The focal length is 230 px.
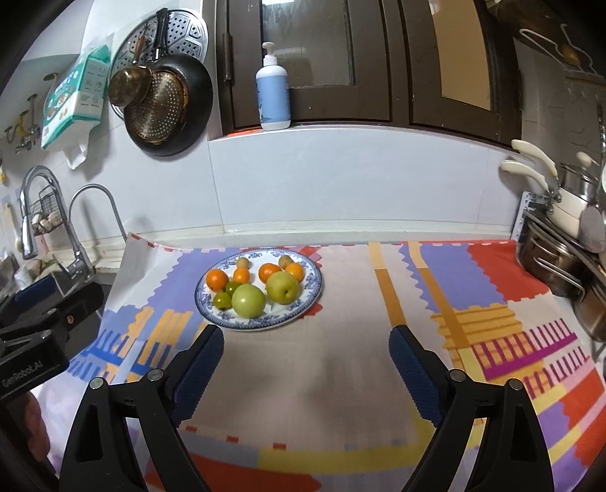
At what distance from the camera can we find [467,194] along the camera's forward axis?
1.348 ft

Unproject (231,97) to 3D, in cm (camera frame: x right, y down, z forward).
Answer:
(-16.3, -35.3, 39.7)

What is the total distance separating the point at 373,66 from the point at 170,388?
21.95 inches

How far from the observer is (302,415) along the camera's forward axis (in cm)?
20.7

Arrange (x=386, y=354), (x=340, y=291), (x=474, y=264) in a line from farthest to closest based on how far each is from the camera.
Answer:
(x=474, y=264) > (x=340, y=291) > (x=386, y=354)

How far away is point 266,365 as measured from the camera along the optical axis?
0.264 m

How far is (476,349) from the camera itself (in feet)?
0.802

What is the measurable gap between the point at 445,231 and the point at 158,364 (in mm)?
589

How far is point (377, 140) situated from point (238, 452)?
50.4 centimetres

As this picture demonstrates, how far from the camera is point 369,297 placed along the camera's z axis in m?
0.360

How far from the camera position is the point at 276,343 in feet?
0.962

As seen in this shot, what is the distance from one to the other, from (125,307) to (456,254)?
0.700 metres

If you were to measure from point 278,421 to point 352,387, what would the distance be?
3.55 inches

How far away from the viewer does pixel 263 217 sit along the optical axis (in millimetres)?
477

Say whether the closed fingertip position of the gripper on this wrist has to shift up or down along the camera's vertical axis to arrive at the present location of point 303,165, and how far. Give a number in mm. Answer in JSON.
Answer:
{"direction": "up", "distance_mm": 214}

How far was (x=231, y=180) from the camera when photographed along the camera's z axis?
1.427ft

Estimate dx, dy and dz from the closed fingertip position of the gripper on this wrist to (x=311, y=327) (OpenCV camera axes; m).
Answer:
(0.006, 0.057, 0.187)

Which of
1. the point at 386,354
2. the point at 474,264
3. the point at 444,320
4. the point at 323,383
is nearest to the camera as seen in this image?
the point at 323,383

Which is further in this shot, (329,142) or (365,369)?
(329,142)

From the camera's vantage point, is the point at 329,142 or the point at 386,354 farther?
the point at 329,142

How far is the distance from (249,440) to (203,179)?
0.461m

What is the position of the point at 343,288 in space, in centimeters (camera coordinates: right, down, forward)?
(6.1, 4.7, 38.1)

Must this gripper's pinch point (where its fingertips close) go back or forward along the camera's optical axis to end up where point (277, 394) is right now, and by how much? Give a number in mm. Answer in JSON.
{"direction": "forward", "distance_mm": 101}

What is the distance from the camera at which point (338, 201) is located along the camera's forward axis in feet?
1.476

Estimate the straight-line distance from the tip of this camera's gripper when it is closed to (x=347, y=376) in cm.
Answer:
16.1

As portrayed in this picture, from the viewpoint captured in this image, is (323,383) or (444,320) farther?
(444,320)

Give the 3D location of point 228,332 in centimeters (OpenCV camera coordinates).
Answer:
(-11.2, 10.3, 31.2)
